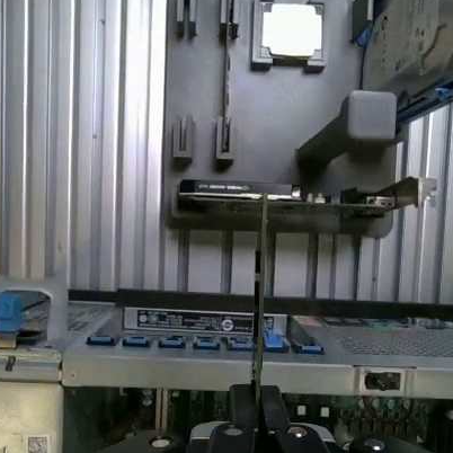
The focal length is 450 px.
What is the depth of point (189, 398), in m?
0.39
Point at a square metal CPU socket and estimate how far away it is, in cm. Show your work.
Position in the image: (287, 34)
Opposite edges: (253, 34), (324, 35)
Size in the image = √((324 − 253)² + (35 − 34)²) = 71 px
Real size ≈ 6.0 cm
Depth = focal length × real size ÷ size in the image = 450 × 6.0 ÷ 71 = 38.0 cm
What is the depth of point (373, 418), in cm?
39.9
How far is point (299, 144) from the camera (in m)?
0.39
